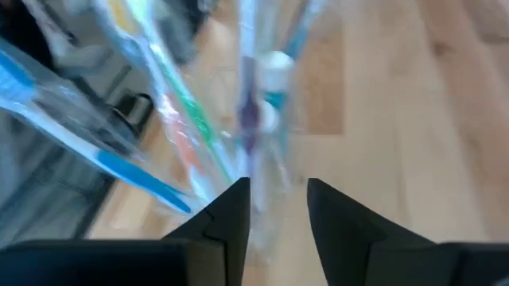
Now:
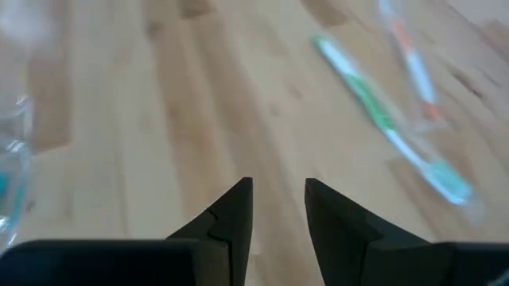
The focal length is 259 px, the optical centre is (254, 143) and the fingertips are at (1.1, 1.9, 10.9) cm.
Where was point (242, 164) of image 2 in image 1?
out of view
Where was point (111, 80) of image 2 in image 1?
[388, 90]
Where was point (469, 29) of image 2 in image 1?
out of view
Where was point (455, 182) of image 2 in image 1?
out of view
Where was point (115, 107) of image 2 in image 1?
[394, 117]
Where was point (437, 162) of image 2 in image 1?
out of view
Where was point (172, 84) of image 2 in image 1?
[470, 111]
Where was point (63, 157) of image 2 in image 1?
[334, 147]
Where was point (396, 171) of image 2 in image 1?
out of view
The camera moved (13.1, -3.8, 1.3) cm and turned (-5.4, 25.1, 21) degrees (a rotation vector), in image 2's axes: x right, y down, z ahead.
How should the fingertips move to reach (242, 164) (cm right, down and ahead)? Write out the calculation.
Same point in image 1: out of view, so can't triangulate
Depth: about 20.6 cm
Right of the camera = (x - centre x) * depth / focal length = (242 - 254) * 20.6 / 259 = -1.0 cm
Down from the camera = (y - centre y) * depth / focal length = (164 - 143) * 20.6 / 259 = 1.7 cm
From the fingertips = (right, down, depth) - fingertips = (-1.0, 1.7, 20.6) - (1.1, 1.9, 10.9) = (-2.1, -0.2, 9.7) cm
Would closing now pinch that exact spot? no
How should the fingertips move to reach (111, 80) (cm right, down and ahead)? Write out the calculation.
Same point in image 1: (388, 90)
Lens distortion: small
With the camera's turn undone = (388, 90) rotated by (5.4, -25.1, -21) degrees = (239, 49)
Disparity in x = 239 - 111 = 128 px
Pixels from centre = 239 - 254 = -15 px
Depth = (focal length * move right - pixels from centre * move ahead) / disparity = (259 * 13.1 - (-15) * 1.3) / 128 = (3392.9 - (-19.5)) / 128 = 3412.4 / 128 = 26.7 cm
Right of the camera = (x - centre x) * depth / focal length = (111 - 254) * 26.7 / 259 = -14.7 cm
Down from the camera = (y - centre y) * depth / focal length = (80 - 143) * 26.7 / 259 = -6.5 cm
From the fingertips = (right, down, depth) - fingertips = (-14.7, -6.5, 26.7) - (1.1, 1.9, 10.9) = (-15.8, -8.4, 15.8) cm
Would closing now pinch that exact spot? no
